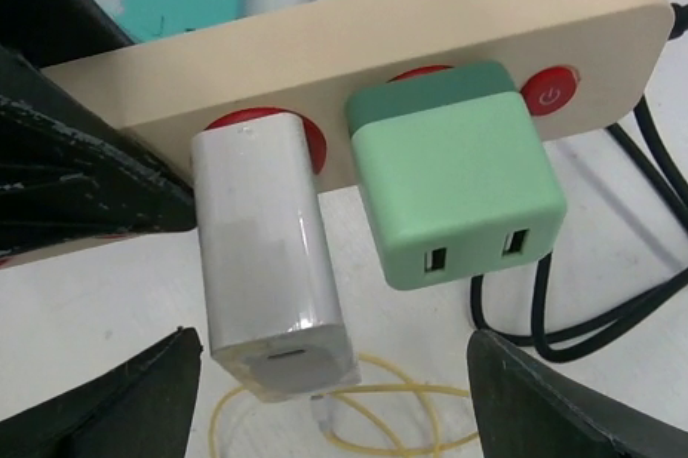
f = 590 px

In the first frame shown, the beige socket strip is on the right.
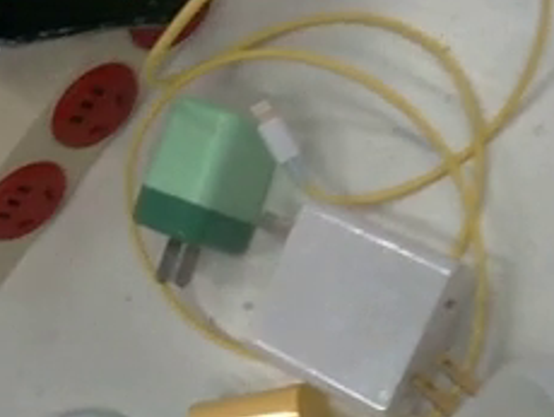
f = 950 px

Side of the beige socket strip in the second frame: left.
